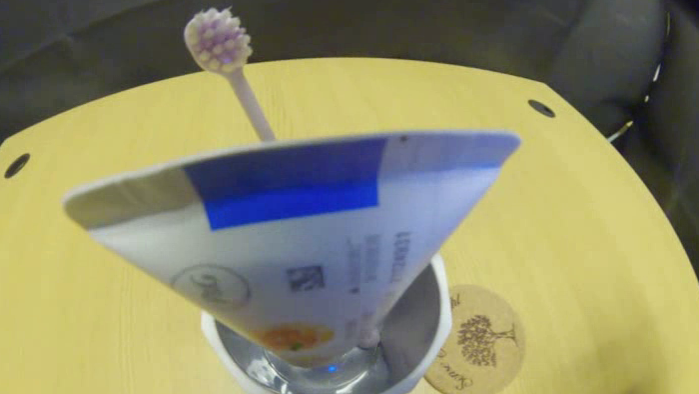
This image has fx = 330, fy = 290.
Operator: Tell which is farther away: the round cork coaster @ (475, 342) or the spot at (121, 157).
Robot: spot at (121, 157)
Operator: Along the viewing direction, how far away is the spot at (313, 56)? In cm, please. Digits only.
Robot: 51.7
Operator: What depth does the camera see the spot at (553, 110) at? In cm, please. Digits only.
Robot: 53.0
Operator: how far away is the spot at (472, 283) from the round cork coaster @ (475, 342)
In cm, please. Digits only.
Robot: 5.8
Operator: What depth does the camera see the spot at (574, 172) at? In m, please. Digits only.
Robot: 0.394
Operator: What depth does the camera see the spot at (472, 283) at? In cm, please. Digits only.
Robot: 24.8
